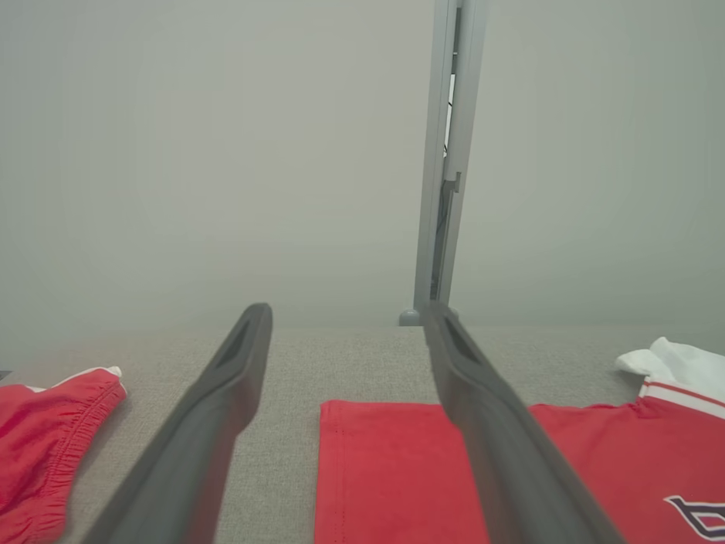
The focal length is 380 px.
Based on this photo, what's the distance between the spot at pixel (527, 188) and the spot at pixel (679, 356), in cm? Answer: It comes to 39.1 cm.
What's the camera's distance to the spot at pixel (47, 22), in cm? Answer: Approximately 53.7 cm.
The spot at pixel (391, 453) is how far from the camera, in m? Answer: Looks like 0.275 m.
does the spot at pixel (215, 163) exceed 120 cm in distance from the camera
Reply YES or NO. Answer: NO
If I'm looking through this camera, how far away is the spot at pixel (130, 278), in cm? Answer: Around 72.4 cm.
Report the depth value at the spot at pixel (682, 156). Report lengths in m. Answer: Its depth is about 0.630 m.
